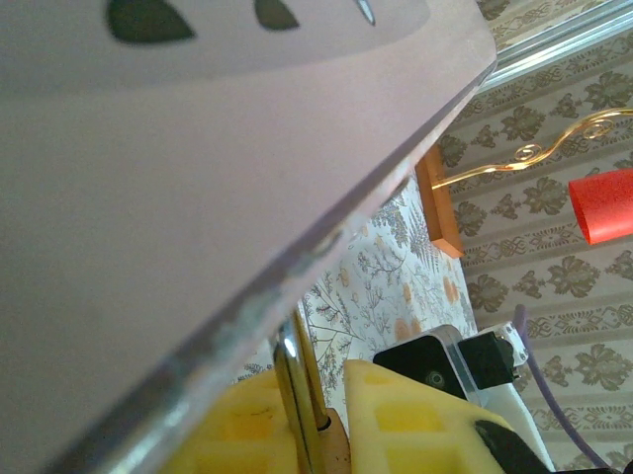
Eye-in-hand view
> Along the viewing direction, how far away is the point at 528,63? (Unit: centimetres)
I'd estimate 68.9cm.
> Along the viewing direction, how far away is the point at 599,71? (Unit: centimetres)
Close to 64.1cm.
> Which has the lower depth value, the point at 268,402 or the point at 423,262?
Looks like the point at 268,402.
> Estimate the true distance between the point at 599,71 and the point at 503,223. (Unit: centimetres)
That's roughly 29.5cm.
